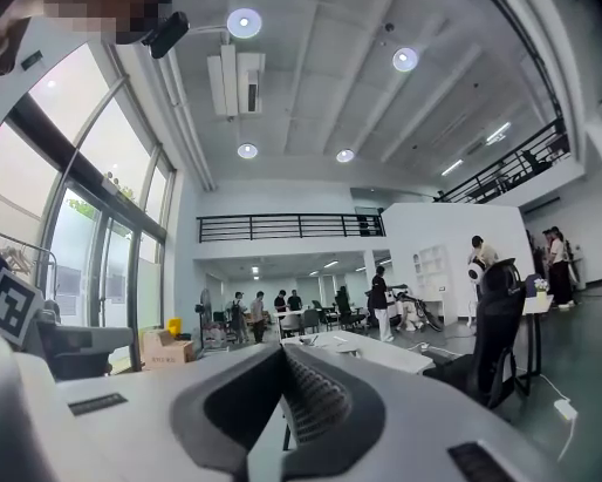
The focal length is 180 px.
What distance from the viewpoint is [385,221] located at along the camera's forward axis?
228.97 inches

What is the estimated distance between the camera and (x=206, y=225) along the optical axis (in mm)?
4886

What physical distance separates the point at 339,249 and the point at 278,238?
1865 mm

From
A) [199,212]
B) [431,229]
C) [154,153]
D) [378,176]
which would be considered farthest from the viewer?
[378,176]

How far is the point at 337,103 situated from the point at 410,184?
4783 mm

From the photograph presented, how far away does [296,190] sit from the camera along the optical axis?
5.893m

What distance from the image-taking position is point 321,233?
5593mm

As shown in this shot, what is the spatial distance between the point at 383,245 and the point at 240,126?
587.7 centimetres

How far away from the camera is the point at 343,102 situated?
14.218 ft

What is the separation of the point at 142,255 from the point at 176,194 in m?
1.700

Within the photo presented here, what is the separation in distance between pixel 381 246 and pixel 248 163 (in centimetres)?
529.4

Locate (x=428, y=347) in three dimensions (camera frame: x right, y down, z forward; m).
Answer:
(2.061, 1.629, 2.198)

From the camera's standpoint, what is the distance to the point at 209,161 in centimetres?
547.4

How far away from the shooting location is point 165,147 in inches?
122.28

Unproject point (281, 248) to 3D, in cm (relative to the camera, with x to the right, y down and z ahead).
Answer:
(-54.8, 19.6, 498.6)

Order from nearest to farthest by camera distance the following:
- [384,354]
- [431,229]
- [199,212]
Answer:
[384,354]
[431,229]
[199,212]

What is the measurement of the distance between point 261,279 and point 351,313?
4033 millimetres

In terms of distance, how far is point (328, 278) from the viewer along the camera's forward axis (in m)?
7.624

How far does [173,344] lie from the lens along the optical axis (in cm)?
211.2

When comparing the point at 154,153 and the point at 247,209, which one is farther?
the point at 247,209

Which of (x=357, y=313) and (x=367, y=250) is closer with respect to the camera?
(x=357, y=313)

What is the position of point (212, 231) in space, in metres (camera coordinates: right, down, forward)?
(-2.616, -0.315, 4.877)

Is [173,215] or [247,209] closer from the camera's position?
[173,215]
